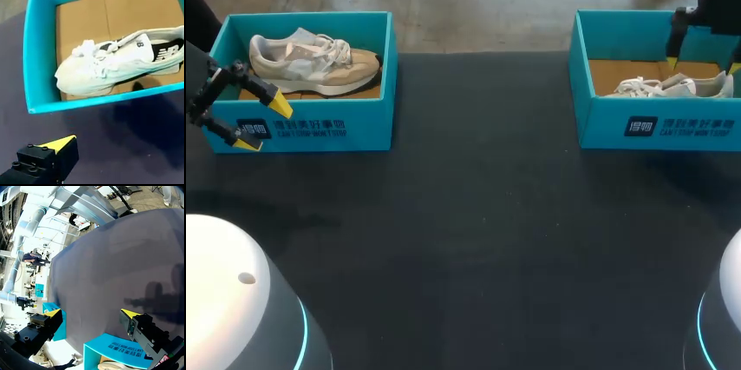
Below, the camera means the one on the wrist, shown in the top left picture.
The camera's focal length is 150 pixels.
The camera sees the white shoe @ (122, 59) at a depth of 24.7 cm.
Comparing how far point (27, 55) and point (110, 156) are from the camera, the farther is point (110, 156).
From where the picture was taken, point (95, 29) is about 36.3 cm away.
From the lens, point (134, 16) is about 34.4 cm away.
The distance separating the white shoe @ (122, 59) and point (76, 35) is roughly 18.3 cm.
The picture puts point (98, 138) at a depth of 35.4 cm.
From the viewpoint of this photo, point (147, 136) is 33.0 cm away.
